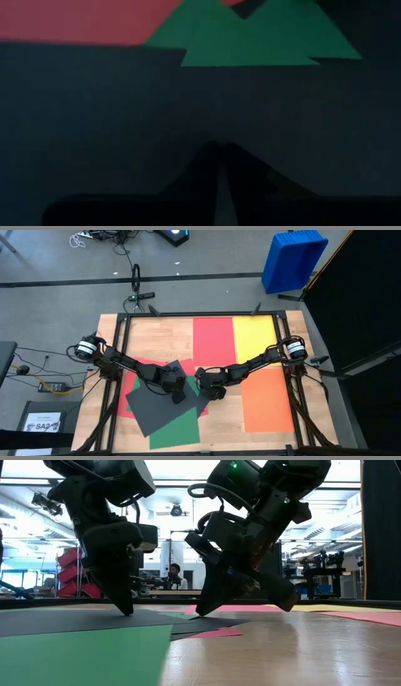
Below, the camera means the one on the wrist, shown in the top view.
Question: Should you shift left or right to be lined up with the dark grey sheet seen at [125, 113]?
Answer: left

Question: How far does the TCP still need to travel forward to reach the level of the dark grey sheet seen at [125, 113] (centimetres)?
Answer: 0.5cm

